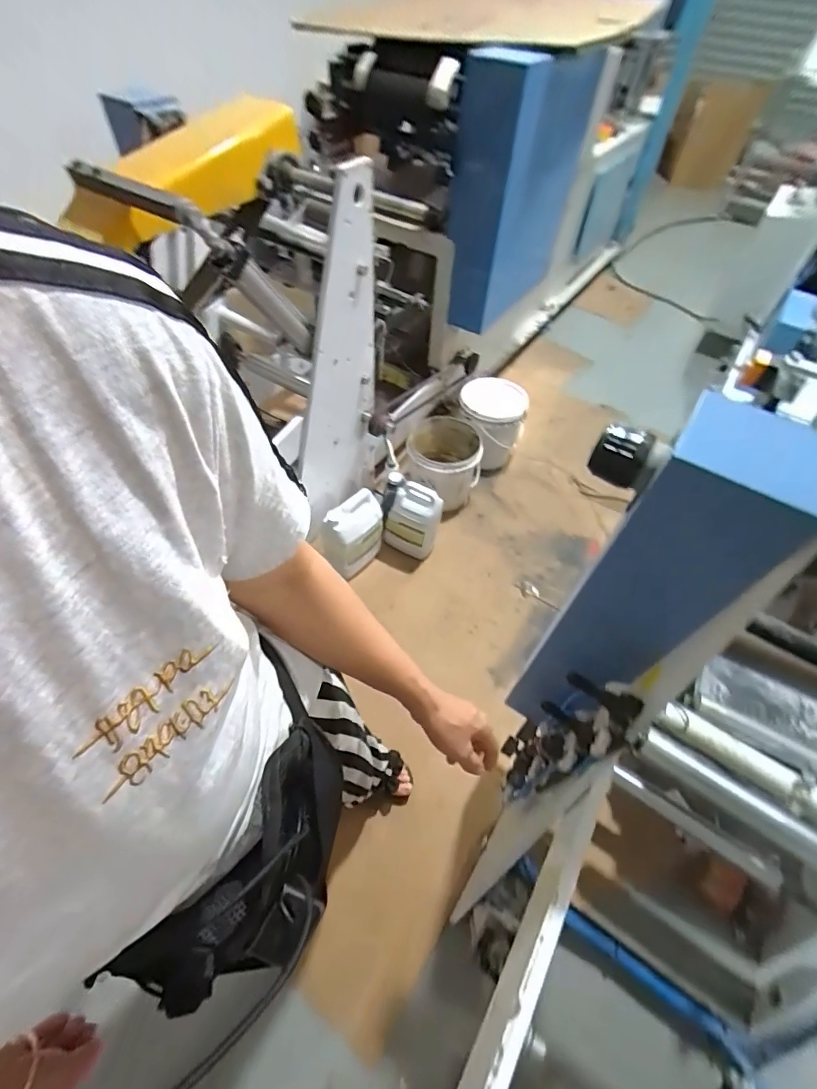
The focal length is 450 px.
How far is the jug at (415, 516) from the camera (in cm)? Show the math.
Edge pixels: (413, 480), (413, 559)
Actual span ≈ 26.9 cm
Span in the image = 559 − 480 = 79 px
Depth = focal length × actual span ÷ span in the image = 450 × 26.9 ÷ 79 = 153.2 cm
